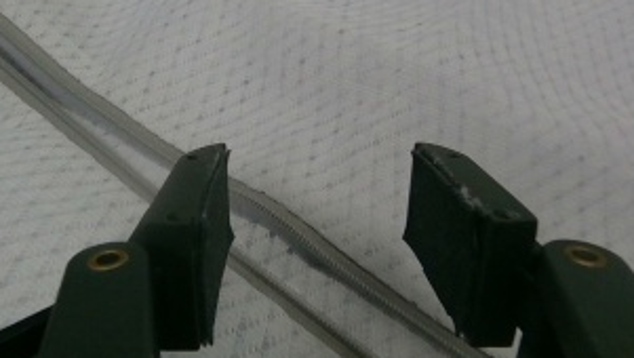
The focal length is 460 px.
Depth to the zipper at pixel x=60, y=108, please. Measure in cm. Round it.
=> Approximately 15 centimetres.
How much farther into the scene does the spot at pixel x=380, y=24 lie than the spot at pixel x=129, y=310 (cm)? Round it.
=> Approximately 11 centimetres.
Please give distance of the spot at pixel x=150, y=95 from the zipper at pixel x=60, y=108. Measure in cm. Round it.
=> Approximately 3 centimetres.
